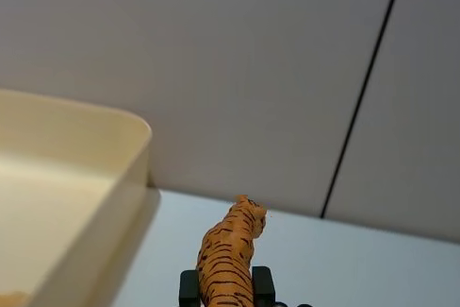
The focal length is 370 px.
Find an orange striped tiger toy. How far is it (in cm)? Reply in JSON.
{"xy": [229, 260], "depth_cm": 16.3}
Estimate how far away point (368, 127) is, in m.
0.33
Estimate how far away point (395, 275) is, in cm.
33.2
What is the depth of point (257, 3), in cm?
28.4
